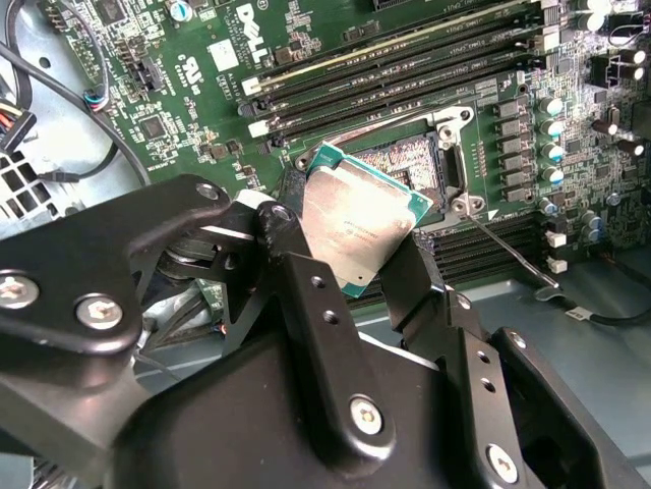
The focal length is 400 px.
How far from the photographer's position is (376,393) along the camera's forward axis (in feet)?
0.224

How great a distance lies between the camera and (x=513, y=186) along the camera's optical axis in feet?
0.783

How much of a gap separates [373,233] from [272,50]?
122 millimetres

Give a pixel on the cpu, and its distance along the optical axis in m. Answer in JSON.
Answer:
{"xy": [356, 219], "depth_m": 0.142}

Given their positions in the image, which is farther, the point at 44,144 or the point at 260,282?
the point at 44,144

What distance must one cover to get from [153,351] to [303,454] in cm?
29.7

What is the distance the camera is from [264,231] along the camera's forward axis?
0.369 feet

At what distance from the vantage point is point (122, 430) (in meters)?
0.056

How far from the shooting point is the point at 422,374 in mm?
89

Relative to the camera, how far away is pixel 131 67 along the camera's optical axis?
0.209 meters

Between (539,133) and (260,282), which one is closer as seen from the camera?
(260,282)

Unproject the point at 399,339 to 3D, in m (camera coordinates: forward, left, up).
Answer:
(0.261, -0.049, -0.063)

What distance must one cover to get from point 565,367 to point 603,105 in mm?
145

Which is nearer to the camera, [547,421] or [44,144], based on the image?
[547,421]

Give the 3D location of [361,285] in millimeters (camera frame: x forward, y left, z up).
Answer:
(158, -15, -17)

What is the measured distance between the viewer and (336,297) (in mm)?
88

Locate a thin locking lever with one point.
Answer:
(509, 250)

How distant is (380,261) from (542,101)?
144mm

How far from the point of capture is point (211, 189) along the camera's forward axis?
10.8 centimetres
